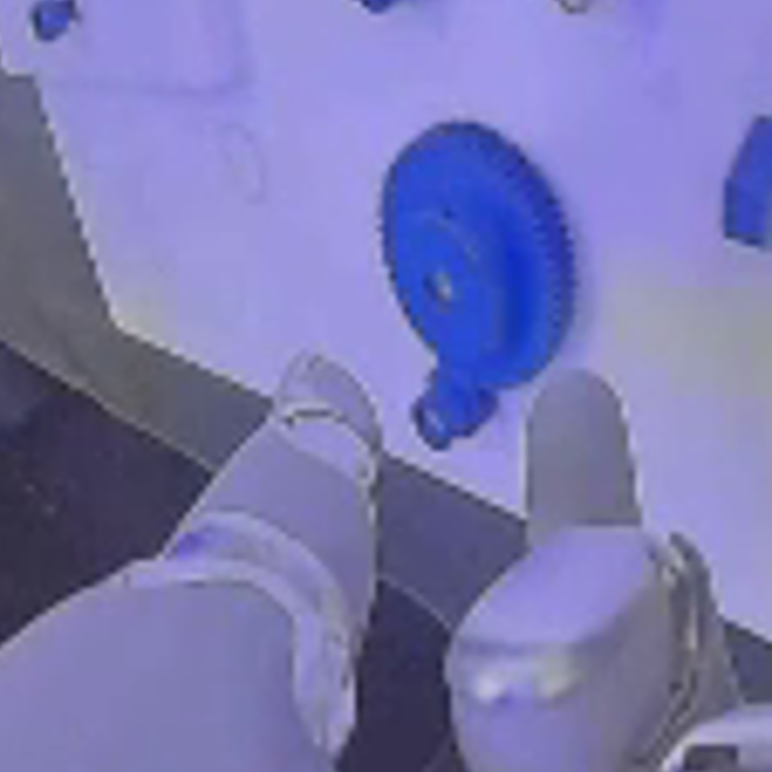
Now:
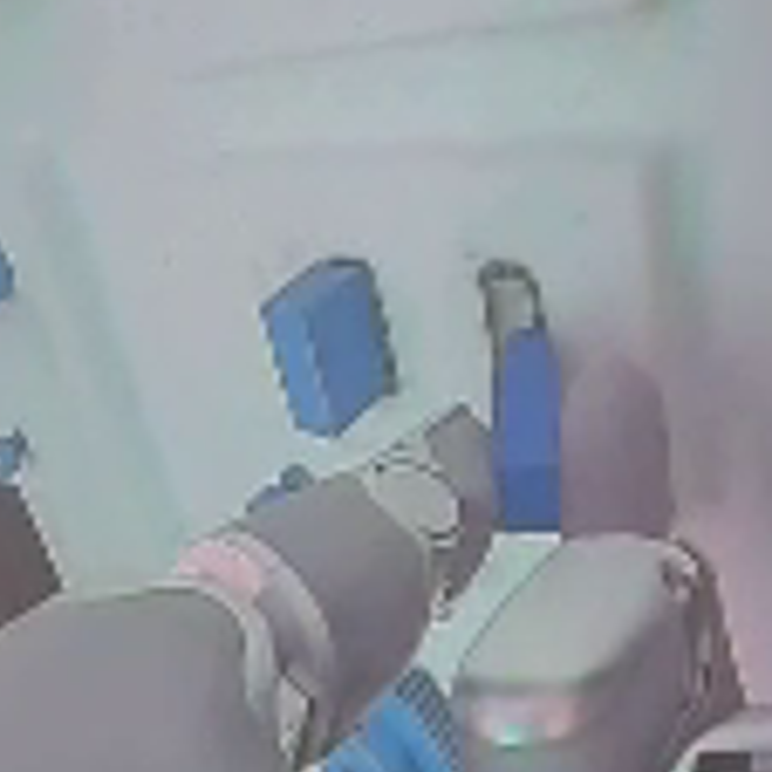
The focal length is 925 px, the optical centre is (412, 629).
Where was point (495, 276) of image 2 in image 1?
out of view
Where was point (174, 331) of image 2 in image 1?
out of view
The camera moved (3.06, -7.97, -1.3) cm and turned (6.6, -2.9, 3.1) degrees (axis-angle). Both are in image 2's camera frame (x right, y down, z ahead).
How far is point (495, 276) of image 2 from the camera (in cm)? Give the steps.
In image 1: out of view, so can't triangulate
Estimated depth ≈ 13.8 cm
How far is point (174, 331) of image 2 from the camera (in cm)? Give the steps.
In image 1: out of view, so can't triangulate
Estimated depth ≈ 22.9 cm
